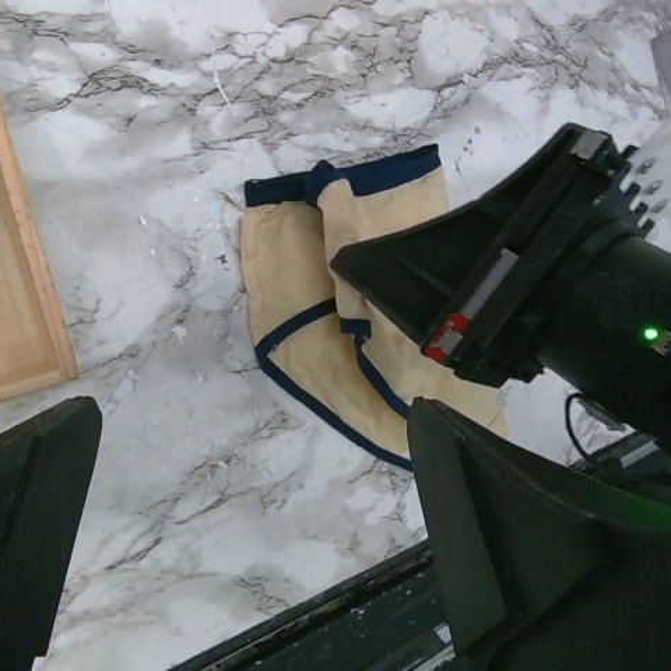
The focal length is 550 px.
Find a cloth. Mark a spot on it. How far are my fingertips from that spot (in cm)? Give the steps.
Where the fingertips would meet: at (252, 411), depth ≈ 14.9 cm
Cloth: at (323, 343), depth ≈ 33.3 cm
Forward = object depth − fingertip depth = 33.3 − 14.9 = 18.4 cm
Right of the fingertips ≈ 3.5 cm
Down from the fingertips ≈ -1.8 cm
Total distance = √(forward² + right² + down²) = √(18.4² + 3.5² + (-1.8)²) = 18.8 cm
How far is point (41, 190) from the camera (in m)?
0.259
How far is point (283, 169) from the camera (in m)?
0.320
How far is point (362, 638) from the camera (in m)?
0.354
